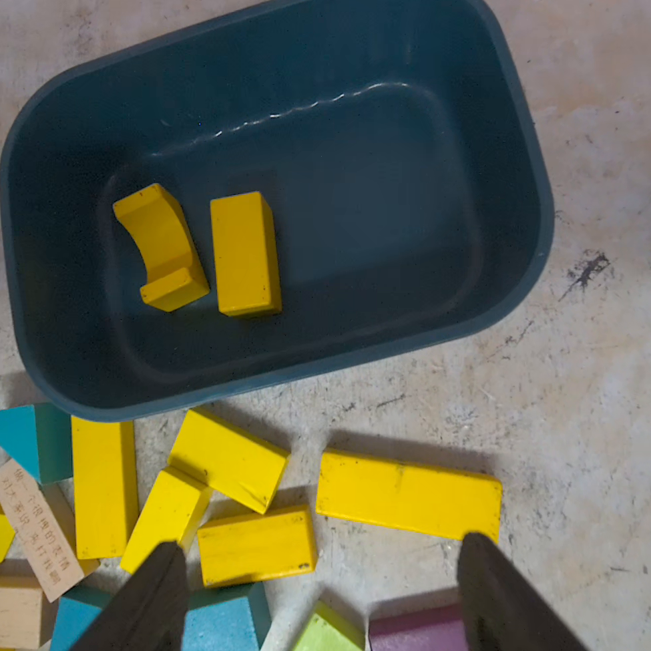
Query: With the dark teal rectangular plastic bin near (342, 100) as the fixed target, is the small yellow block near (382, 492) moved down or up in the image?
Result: Up.
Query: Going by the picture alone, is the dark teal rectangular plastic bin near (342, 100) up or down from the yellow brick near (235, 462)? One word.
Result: Up.
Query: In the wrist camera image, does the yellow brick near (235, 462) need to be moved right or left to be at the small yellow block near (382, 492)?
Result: Right.
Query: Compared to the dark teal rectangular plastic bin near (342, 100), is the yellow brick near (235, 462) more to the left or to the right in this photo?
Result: Left.
